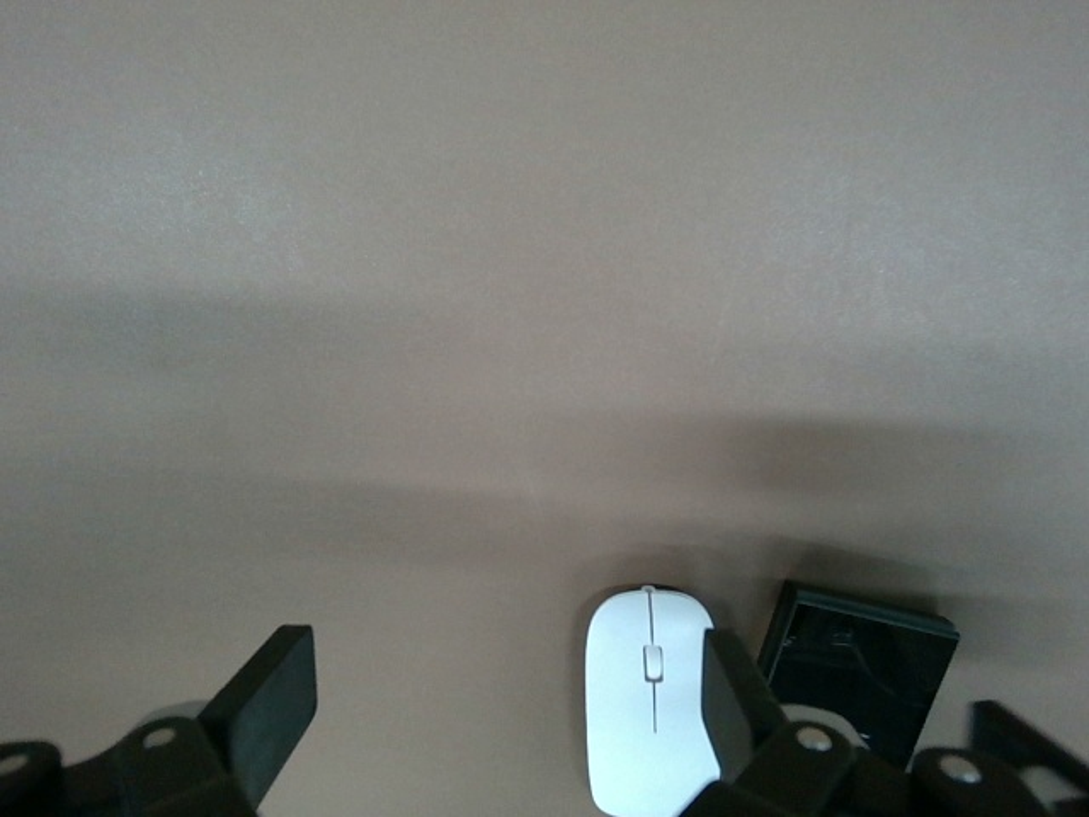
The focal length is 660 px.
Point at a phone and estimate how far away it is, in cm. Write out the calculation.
Pixel: (855, 666)
Edges: (769, 630), (932, 697)
Size in the image = √((932 - 769)² + (697 - 630)²) = 176 px
Real size ≈ 7.2 cm
Distance = focal length × real size / size in the image = 660 × 7.2 / 176 = 27.0 cm
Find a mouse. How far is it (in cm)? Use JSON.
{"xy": [647, 698], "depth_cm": 27.1}
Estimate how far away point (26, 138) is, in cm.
26.4
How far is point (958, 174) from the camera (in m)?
0.251
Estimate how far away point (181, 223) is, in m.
0.267
